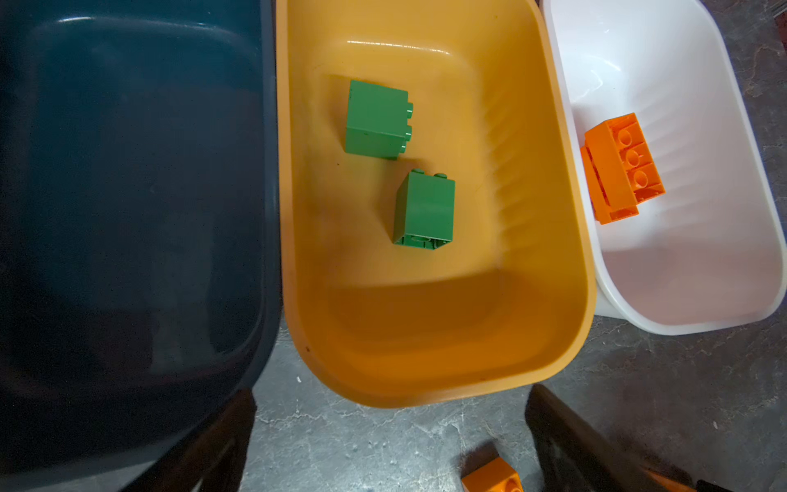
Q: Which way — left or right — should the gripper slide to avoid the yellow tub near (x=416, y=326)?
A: left
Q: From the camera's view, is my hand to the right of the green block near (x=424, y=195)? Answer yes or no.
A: No
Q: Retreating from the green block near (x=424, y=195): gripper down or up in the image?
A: down
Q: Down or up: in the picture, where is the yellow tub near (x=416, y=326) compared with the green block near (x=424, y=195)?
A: down
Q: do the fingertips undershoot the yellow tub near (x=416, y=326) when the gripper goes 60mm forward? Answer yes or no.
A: Yes
